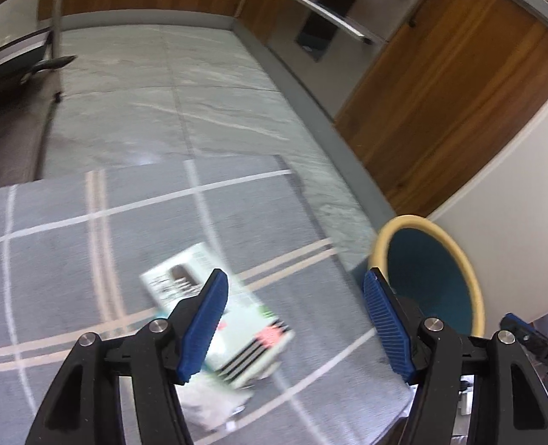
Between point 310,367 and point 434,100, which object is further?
point 434,100

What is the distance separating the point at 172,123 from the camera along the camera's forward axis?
67.3cm

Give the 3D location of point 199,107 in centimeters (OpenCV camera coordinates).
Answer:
(-24.4, -36.3, 75.5)

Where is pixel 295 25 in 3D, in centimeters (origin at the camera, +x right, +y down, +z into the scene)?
(6.7, -77.3, 81.6)

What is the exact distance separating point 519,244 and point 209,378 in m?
0.498

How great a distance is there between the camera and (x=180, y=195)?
0.291 metres

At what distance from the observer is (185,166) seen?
31.5 centimetres

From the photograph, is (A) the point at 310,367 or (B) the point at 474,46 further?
(B) the point at 474,46

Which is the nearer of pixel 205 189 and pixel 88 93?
pixel 205 189

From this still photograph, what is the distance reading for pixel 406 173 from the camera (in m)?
0.596

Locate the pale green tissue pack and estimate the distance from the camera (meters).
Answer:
(242, 326), 0.206 meters

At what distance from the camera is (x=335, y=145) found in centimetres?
79.1

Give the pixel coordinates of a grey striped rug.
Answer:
(66, 238)

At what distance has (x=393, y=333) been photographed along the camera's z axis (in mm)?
77

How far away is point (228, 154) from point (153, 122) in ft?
0.792

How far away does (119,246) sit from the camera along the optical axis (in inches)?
9.13

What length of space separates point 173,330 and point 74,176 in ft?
0.921

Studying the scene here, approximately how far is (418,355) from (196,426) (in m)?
0.205

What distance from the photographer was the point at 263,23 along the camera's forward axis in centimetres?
98.4
